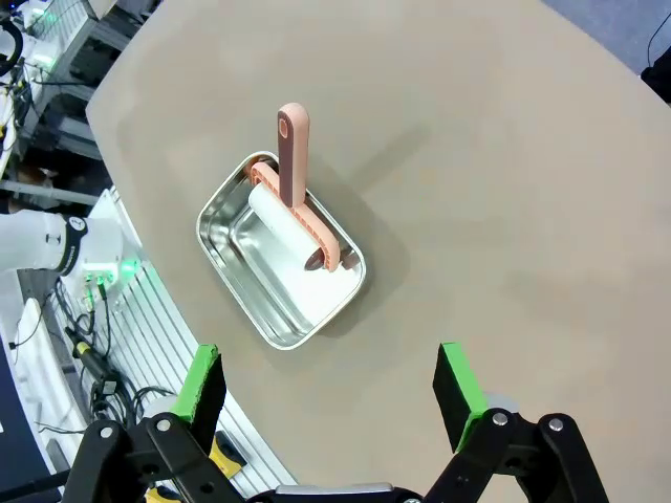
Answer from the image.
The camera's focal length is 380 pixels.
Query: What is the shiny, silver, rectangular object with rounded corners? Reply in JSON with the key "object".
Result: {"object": "metal tray"}
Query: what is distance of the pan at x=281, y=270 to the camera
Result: 420 mm
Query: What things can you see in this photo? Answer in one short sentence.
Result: A lint roller with a pink handle rests in a shiny metal tray on a beige surface, with black and green gripper fingers in front and part of a white robot arm and cables at the left.
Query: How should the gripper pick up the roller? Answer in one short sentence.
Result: Close the fingers gently around the sides of its handle and lift it straight up, keeping clear of the white roll.
